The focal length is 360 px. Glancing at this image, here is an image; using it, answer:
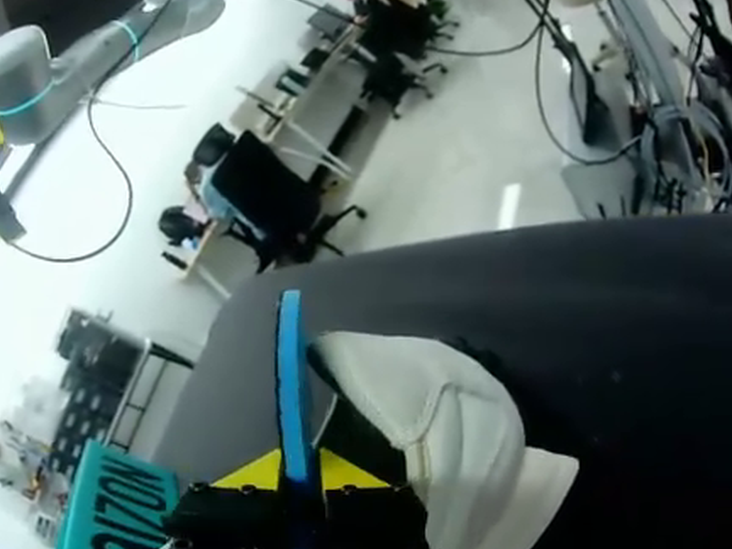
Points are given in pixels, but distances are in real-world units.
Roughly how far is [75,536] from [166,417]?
2.895 meters

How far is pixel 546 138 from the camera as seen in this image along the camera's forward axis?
141.0 centimetres

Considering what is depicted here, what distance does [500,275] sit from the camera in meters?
0.232

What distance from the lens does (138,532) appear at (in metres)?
0.255

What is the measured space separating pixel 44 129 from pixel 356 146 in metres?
3.201

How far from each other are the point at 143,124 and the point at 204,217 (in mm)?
1136

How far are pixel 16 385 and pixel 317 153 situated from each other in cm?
342.9

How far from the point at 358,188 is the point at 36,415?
3.049m

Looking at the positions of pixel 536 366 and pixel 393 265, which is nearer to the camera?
pixel 536 366

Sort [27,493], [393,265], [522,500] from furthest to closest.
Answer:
[27,493], [393,265], [522,500]

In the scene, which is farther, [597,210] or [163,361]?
[163,361]

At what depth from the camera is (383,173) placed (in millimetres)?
2492

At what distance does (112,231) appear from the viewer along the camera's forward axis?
7.752 feet

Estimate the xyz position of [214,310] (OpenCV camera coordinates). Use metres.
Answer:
(-1.285, 0.298, 2.842)

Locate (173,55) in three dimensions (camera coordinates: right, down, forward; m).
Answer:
(-1.750, -2.270, 2.692)

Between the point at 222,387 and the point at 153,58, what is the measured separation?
3.593 m

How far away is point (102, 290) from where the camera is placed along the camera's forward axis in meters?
2.288

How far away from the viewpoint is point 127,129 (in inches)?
96.68

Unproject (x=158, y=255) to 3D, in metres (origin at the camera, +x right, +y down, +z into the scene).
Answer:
(-1.680, -0.198, 2.580)

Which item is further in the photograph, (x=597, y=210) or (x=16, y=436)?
(x=16, y=436)

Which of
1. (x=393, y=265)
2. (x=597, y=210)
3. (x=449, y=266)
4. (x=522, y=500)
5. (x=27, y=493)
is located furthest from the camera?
(x=27, y=493)

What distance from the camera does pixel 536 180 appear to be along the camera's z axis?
4.403ft

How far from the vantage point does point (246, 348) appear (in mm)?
509
